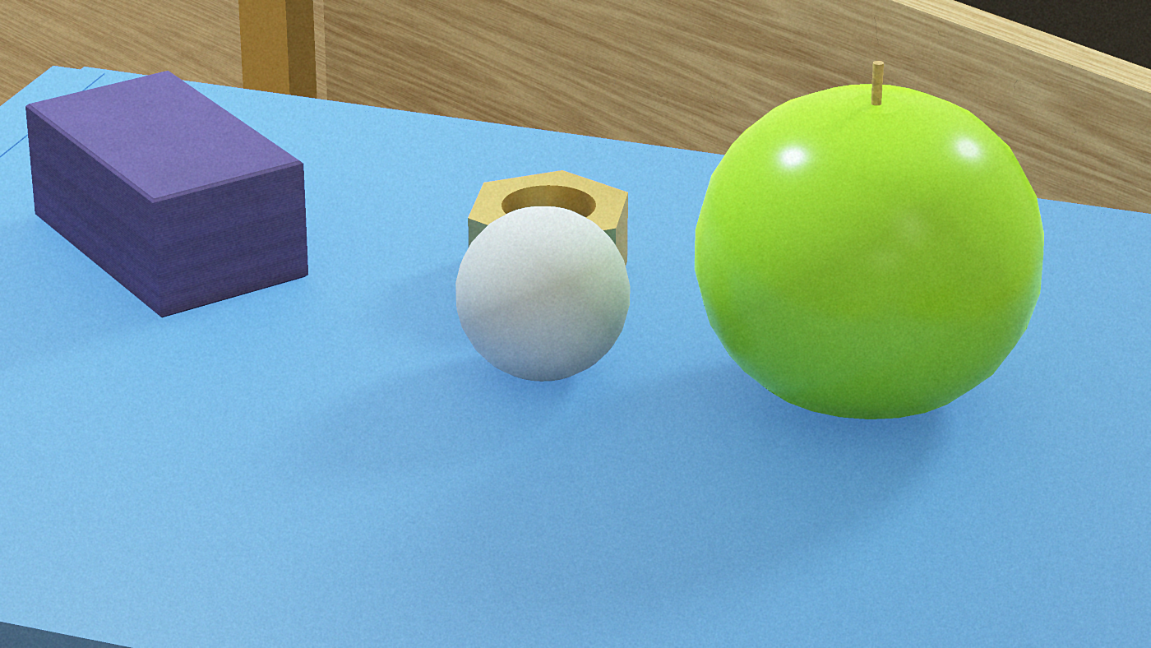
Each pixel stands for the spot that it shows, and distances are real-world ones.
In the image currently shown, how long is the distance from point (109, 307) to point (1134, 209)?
0.59 meters

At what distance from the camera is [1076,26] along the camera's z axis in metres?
1.89

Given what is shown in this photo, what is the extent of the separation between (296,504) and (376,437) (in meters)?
0.04

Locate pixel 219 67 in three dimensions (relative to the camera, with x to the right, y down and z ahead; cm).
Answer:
(-54.1, -39.0, 451.1)

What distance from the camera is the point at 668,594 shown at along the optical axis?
0.64 m

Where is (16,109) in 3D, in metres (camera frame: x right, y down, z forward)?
(-0.165, -0.063, 0.877)

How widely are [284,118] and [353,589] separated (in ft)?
0.85

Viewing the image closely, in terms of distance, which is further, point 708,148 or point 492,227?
point 708,148

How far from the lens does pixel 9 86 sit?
14.570 feet

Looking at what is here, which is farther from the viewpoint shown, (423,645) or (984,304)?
(984,304)

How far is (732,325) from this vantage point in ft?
2.26

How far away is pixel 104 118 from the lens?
2.586 feet

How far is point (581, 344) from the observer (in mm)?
709

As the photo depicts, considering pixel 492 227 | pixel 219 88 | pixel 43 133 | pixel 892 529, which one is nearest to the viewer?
pixel 892 529

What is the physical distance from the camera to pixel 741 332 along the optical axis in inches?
27.10

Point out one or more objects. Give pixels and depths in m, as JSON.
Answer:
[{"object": "ball", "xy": [543, 293], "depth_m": 0.703}]

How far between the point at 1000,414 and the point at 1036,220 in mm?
52

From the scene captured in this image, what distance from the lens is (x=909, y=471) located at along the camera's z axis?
2.264ft
